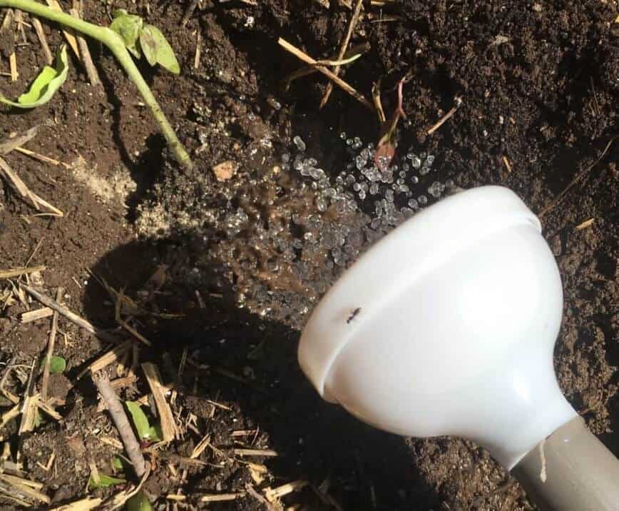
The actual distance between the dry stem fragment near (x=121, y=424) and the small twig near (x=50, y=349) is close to 3.0 cm.
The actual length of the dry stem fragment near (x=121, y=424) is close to 3.1 cm.
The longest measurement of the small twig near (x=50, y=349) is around 3.4 cm.
